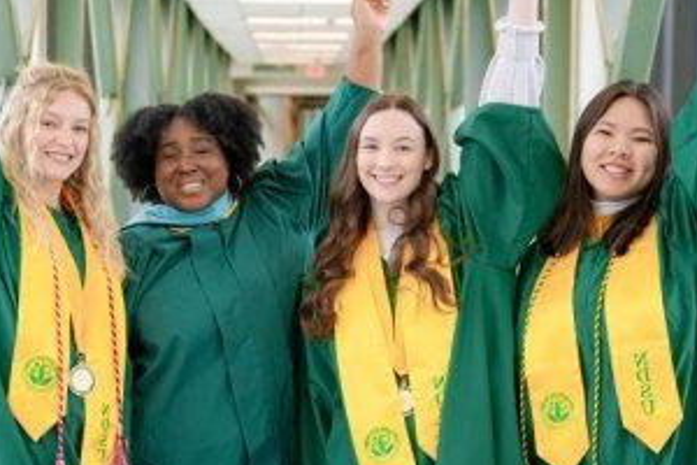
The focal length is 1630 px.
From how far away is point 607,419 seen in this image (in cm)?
259

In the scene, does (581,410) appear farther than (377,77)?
No

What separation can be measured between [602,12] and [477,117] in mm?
3908

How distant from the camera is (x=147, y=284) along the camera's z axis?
285cm

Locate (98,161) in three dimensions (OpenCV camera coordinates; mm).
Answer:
(-436, -123, 2846)

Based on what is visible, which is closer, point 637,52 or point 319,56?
point 637,52

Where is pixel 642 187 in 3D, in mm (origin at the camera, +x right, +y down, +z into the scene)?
(479, -73, 2673)

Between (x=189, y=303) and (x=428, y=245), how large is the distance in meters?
0.43

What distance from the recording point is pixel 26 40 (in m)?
5.99

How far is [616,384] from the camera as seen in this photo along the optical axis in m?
2.58

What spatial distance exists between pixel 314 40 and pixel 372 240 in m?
14.6

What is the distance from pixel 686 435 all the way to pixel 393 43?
1556cm

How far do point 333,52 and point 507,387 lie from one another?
1639cm

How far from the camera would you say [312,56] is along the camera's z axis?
19.6m

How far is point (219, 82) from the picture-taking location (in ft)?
67.0

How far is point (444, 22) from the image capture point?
13163 mm

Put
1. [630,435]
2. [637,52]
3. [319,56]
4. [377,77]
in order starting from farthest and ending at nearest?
[319,56] → [637,52] → [377,77] → [630,435]

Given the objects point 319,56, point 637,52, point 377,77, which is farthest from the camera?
point 319,56

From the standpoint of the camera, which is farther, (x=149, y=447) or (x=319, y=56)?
(x=319, y=56)

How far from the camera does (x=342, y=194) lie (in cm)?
283

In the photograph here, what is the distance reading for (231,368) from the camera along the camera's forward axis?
9.17 ft

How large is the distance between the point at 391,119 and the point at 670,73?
3544 millimetres

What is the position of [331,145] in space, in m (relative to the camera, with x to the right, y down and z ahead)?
(-0.03, -0.17, 3.11)
